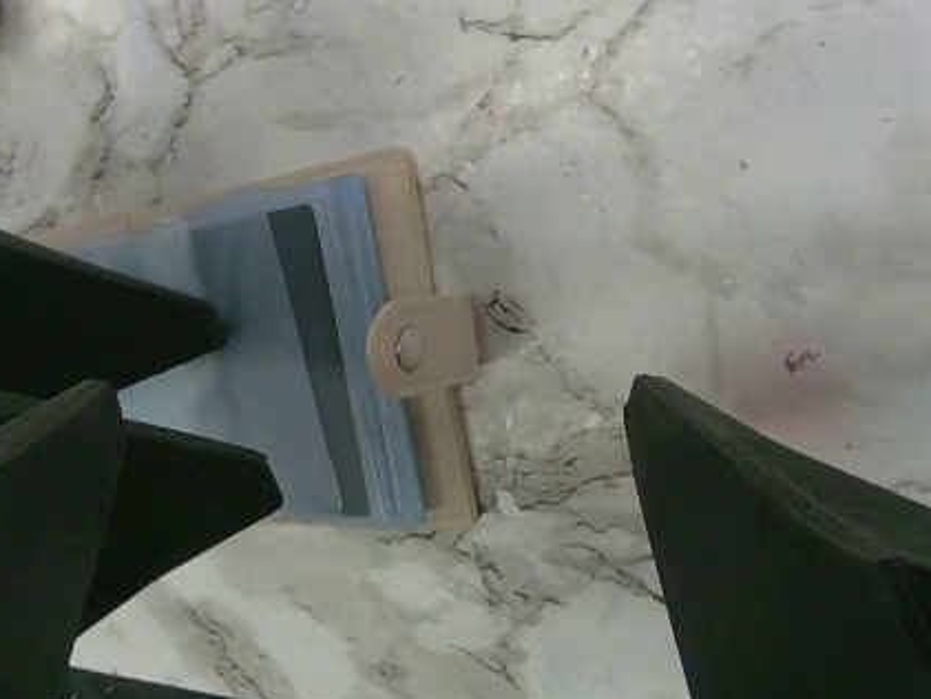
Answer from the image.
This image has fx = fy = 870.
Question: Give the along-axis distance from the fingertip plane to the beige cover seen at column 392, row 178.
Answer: Approximately 9.0 centimeters.

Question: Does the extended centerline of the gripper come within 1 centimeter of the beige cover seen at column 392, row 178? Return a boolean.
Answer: False

